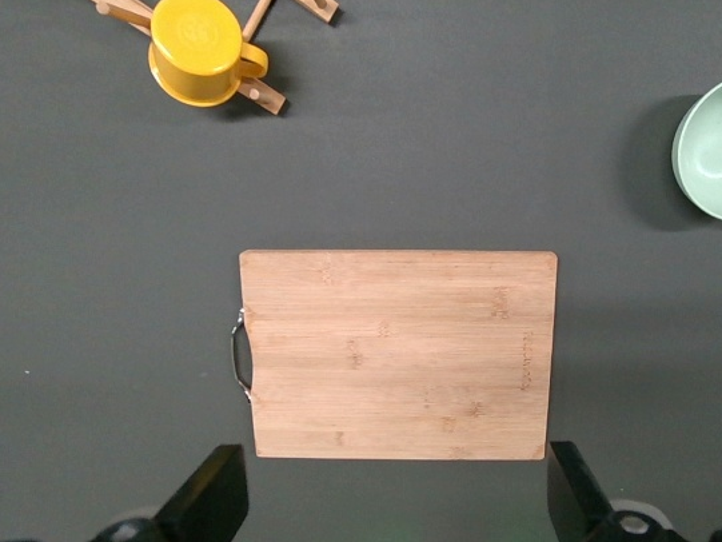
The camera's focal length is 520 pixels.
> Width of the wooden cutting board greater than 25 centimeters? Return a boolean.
true
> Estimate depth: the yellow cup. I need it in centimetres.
41 centimeters
